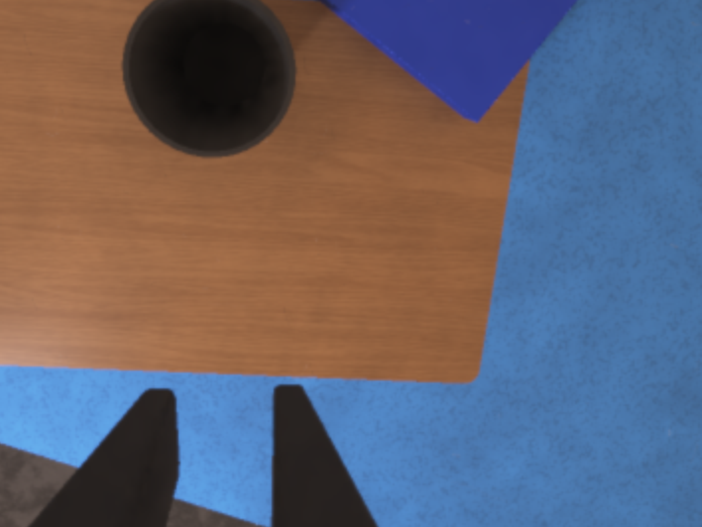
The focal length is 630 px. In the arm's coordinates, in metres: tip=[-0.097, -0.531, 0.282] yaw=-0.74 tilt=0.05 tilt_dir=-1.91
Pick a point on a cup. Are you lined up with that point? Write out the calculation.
Cup: at (209, 70)
Going straight down, the gripper lands at: (256, 141)
Error right in the picture: about -0.028 m
Error up in the picture: about 0.047 m
Picture right, in the arm's axes = (cos(yaw), sin(yaw)) = (cos(-0.74), sin(-0.74)) = (0.738, -0.674)
Picture up, in the arm's axes = (-sin(yaw), cos(yaw)) = (0.674, 0.738)
Move = error right * picture right + error up * picture up = -0.028 * (0.738, -0.674) + 0.047 * (0.674, 0.738) = (0.011, 0.054) m
Target = tip + move = (-0.097, -0.531) + (0.011, 0.054) = (-0.086, -0.477) m
Distance to move = sqrt(0.011^2 + 0.054^2) = 0.055 m
Lined up (within 0.02 m)? 0.055 >= 0.02, so no
